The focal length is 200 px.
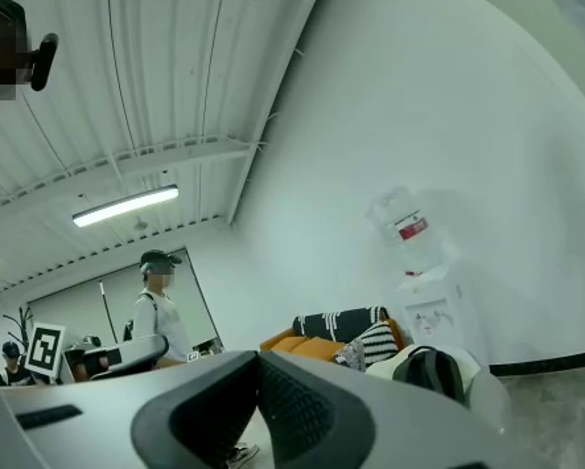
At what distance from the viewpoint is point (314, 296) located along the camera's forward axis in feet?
7.657

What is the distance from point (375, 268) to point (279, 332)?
2354 millimetres

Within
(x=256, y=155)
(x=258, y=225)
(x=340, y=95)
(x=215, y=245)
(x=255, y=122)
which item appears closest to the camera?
(x=340, y=95)

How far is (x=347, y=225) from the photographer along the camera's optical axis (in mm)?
1704

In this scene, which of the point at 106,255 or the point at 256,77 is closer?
the point at 256,77

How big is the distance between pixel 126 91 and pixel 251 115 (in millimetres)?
1314

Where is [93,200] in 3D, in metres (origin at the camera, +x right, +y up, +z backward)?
(-2.429, 0.492, -1.726)

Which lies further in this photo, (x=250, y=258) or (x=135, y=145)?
(x=250, y=258)

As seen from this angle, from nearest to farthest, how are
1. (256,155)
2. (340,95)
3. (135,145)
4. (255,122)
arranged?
(340,95)
(135,145)
(255,122)
(256,155)

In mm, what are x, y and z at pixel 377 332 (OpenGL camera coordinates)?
(640, -700, -1342)

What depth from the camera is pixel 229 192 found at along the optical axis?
11.094 feet

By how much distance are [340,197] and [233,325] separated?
9.118 ft

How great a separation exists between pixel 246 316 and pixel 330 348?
7.015 feet

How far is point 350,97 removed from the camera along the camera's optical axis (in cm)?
133.2

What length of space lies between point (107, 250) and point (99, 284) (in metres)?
0.677

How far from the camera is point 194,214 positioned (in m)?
3.444

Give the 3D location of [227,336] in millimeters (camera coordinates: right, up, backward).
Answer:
(-1081, -1762, -3041)

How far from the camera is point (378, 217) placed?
1.112m

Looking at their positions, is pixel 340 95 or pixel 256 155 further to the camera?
pixel 256 155

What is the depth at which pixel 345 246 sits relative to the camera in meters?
1.779

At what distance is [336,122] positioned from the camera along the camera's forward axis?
1.514m

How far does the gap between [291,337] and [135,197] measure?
2.557 m

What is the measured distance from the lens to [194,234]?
3.642 meters
